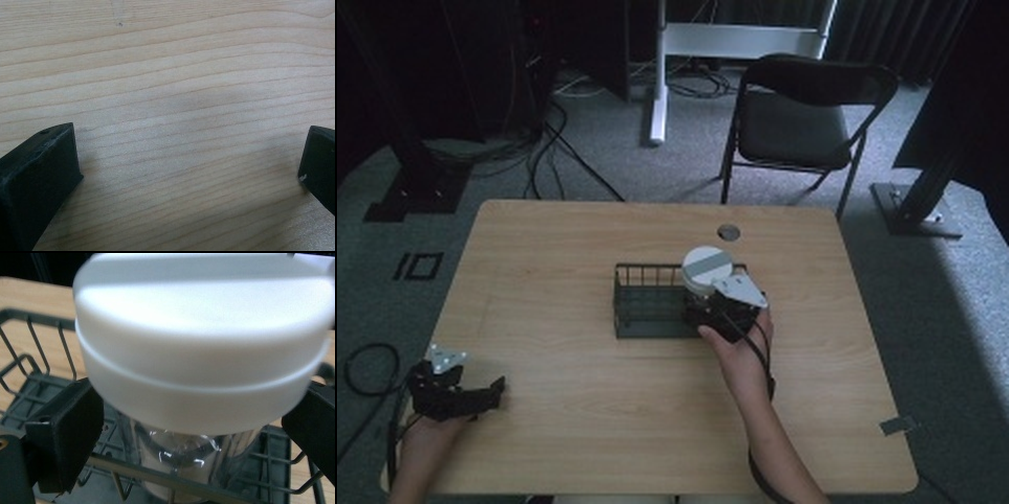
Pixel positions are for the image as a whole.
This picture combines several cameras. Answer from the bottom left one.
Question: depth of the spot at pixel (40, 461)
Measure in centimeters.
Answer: 6.4 cm.

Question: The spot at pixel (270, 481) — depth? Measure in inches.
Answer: 5.6 in.

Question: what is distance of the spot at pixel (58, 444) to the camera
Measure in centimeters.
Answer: 6.2 cm.

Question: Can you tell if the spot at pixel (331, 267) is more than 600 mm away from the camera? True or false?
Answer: True.

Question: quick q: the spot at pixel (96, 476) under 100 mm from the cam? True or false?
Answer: False.

